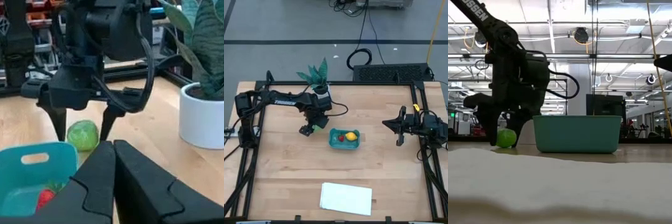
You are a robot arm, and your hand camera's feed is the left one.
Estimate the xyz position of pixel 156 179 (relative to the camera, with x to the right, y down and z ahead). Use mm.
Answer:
(10, 16, 75)

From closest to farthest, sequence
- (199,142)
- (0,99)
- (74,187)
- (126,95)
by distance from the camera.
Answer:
(74,187) → (126,95) → (199,142) → (0,99)

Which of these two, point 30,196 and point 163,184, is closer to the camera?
point 163,184

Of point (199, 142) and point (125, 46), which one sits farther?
point (199, 142)

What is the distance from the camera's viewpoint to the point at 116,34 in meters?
0.346

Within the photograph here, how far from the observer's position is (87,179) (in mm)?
74

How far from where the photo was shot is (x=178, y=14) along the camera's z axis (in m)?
0.410

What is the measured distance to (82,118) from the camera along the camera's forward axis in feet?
1.879

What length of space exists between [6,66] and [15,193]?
15.20 inches

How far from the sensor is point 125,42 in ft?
1.172

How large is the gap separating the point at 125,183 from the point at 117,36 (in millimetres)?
286

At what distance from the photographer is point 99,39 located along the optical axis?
1.197ft

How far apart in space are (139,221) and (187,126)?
413 mm

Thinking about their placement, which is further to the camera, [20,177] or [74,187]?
[20,177]

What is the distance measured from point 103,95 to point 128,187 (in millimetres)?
353

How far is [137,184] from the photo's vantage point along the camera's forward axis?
7.4 centimetres

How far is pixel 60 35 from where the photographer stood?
0.426 meters

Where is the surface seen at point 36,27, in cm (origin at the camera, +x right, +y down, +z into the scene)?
(-54.6, -60.4, 211.2)

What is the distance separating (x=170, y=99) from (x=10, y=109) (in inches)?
13.13

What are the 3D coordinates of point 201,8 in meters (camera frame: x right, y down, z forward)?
(0.107, -0.126, 0.374)

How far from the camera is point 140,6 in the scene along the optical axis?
35.2 cm

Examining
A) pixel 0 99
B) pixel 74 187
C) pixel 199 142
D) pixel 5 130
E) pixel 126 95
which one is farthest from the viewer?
pixel 0 99

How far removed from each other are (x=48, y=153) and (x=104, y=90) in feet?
0.386
